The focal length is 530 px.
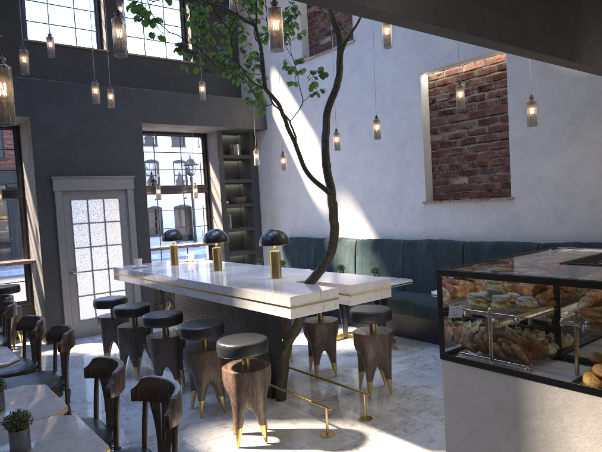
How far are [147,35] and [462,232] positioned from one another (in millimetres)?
6147

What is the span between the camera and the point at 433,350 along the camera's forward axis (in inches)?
225

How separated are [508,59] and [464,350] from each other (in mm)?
4157

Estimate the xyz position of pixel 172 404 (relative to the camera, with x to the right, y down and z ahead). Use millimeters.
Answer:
(-559, 778, 2288)

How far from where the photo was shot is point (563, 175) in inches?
207

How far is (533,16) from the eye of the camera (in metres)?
3.19

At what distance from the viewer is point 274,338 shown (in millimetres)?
4552

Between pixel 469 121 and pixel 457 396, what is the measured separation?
4.37 m

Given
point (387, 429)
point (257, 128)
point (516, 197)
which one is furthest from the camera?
point (257, 128)

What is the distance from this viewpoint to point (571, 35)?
11.5 ft

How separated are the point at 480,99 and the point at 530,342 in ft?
14.6

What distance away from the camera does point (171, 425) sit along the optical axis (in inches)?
88.8

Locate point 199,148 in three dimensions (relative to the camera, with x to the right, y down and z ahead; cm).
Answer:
(-178, -134, 923)

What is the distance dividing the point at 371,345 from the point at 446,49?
3.75 m

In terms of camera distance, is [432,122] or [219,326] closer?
[219,326]

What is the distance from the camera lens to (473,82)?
20.1ft

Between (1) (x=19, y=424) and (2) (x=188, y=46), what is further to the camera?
(2) (x=188, y=46)

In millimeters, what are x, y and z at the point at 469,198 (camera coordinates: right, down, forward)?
(2011, -329, 6280)

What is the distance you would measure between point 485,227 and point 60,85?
577cm

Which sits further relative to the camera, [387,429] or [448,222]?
[448,222]

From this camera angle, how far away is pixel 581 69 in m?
3.75

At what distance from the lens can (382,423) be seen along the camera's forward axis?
3.91m

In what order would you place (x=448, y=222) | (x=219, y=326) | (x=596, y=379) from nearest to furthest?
1. (x=596, y=379)
2. (x=219, y=326)
3. (x=448, y=222)
